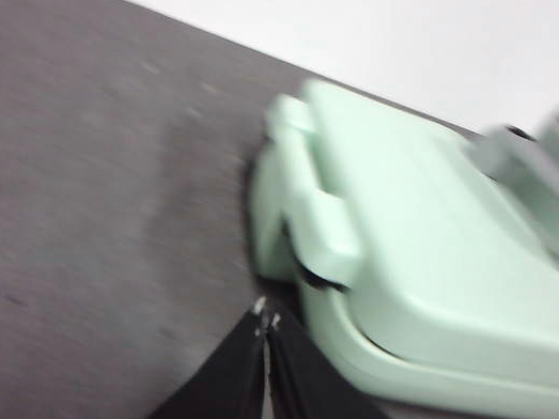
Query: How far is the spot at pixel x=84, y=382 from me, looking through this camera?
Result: roughly 21.3 centimeters
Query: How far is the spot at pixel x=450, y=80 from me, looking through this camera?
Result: roughly 77.6 centimeters
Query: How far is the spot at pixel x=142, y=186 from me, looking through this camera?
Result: roughly 33.4 centimeters
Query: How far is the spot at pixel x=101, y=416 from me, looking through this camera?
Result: roughly 20.5 centimeters
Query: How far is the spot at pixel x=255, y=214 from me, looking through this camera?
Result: roughly 33.2 centimeters
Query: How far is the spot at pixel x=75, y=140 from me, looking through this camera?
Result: roughly 34.2 centimeters
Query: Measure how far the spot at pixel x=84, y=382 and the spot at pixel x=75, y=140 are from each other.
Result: roughly 18.9 centimeters
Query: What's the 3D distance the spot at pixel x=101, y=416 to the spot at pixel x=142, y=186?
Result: roughly 16.7 centimeters
